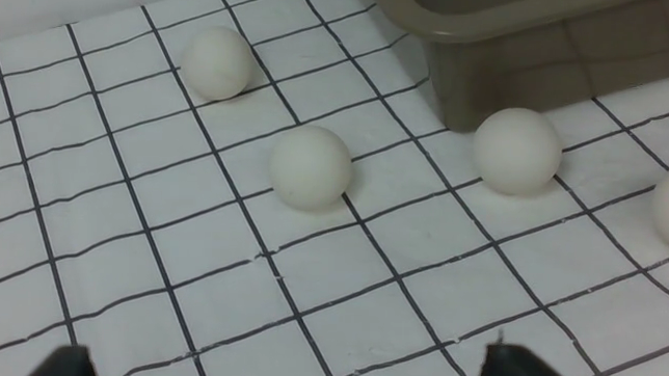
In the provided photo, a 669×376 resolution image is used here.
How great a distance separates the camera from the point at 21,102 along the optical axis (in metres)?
0.525

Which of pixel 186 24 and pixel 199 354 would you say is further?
pixel 186 24

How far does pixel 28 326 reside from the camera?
16.36 inches

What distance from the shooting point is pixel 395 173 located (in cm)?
47.3

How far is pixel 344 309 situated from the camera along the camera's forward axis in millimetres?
415

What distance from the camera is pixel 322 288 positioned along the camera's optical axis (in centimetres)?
42.4

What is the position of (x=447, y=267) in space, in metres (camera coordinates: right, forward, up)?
(0.051, 0.429, -0.036)

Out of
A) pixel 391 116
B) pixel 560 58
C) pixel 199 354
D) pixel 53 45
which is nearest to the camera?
pixel 199 354

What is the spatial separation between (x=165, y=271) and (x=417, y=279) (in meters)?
0.116

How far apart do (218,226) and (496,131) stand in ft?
0.457

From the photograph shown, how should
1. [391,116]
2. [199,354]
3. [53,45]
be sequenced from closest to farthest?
[199,354]
[391,116]
[53,45]

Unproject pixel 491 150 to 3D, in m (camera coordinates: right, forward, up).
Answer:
(0.073, 0.445, 0.018)

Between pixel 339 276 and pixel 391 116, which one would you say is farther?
pixel 391 116

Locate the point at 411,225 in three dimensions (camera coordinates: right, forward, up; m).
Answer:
(0.036, 0.448, -0.018)

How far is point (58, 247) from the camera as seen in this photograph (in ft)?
1.467

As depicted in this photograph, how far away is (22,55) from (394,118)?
9.06 inches

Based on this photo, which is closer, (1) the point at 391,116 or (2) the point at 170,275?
(2) the point at 170,275

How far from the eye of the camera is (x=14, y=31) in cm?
56.7

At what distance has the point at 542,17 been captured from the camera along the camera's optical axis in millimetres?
405

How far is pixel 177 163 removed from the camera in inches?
19.06

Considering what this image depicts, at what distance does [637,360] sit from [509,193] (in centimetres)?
10.2

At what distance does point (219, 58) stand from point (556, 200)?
189 millimetres

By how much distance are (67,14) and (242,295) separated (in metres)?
0.251
